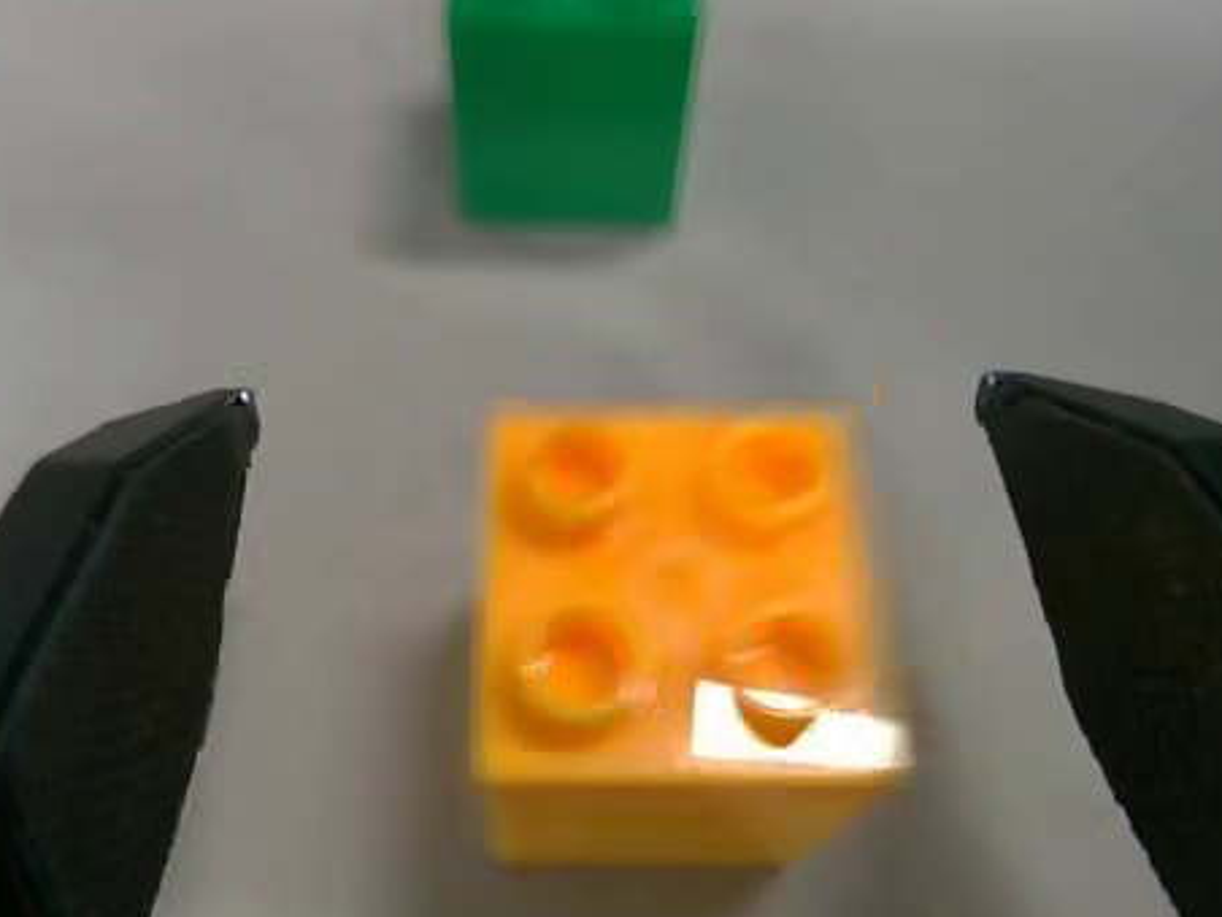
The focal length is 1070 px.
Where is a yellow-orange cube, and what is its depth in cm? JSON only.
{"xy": [677, 637], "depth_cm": 8.6}
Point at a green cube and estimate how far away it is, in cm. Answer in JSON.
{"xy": [574, 39], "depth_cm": 12.8}
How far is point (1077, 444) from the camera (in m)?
0.085
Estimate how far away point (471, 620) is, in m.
0.110
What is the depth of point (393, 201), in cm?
14.8
